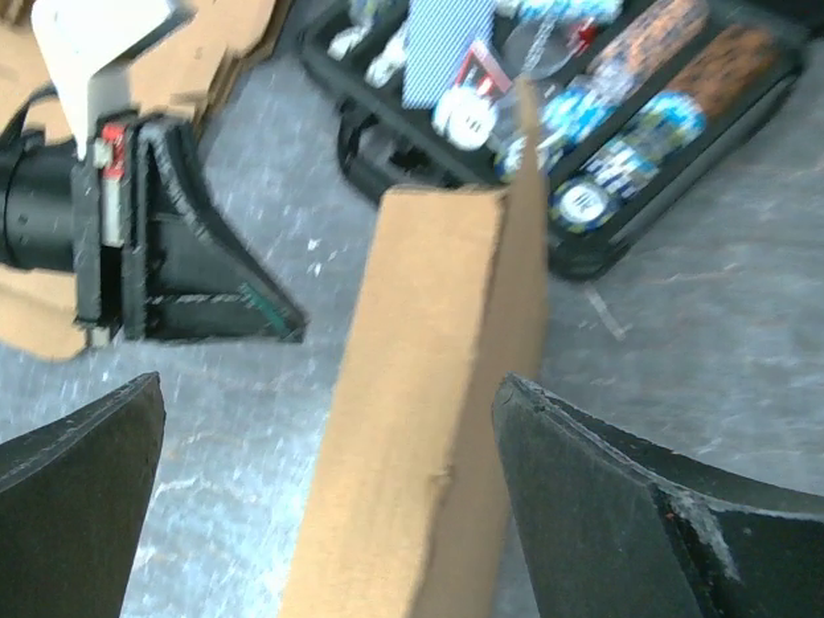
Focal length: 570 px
The cardboard at 400,543 sits 11.1cm from the gripper's fingertips.
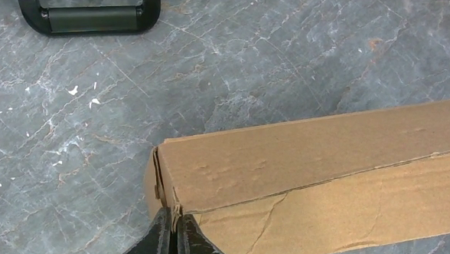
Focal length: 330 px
The cardboard at 411,173 sits 12.8cm from the gripper's fingertips.
